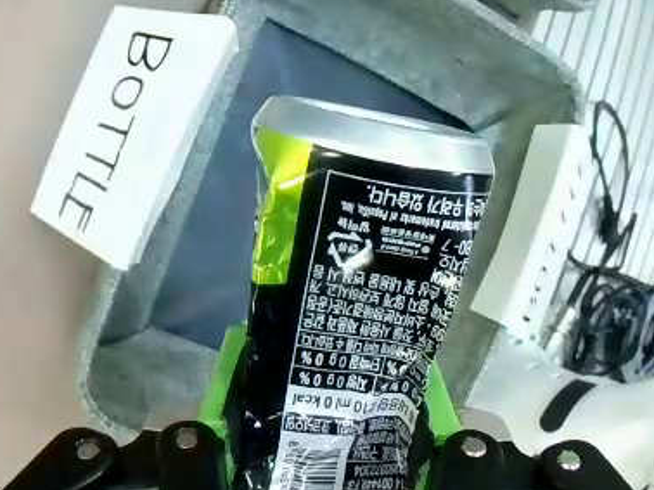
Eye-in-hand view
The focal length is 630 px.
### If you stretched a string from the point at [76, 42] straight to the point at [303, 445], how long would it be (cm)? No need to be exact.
About 26cm.

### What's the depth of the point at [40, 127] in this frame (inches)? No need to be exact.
About 11in.

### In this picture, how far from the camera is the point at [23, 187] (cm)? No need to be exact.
About 29cm.

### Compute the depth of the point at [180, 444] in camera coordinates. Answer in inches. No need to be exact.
About 4in.

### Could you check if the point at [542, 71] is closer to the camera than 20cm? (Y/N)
N.

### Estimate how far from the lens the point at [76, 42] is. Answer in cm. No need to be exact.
About 29cm.

